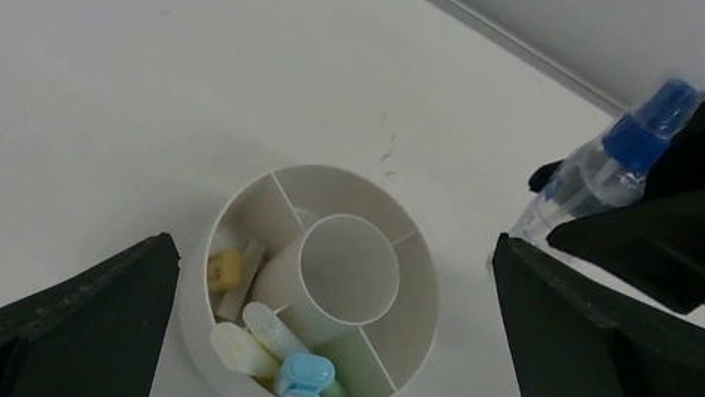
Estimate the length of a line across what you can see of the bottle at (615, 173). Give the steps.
Physical size ≈ 3.1 cm
Edges: (591, 143), (637, 199)
Size in the image = sqrt((637 - 591)^2 + (199 - 143)^2) = 72 px
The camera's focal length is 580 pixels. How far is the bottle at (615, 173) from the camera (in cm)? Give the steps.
Depth = focal length * physical size / size in the image = 580 * 3.1 / 72 = 25.0 cm
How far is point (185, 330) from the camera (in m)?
0.346
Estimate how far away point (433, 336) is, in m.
0.355
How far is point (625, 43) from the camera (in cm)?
70.4
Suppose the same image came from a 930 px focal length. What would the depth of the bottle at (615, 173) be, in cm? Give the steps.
Depth = focal length * physical size / size in the image = 930 * 3.1 / 72 = 40.0 cm
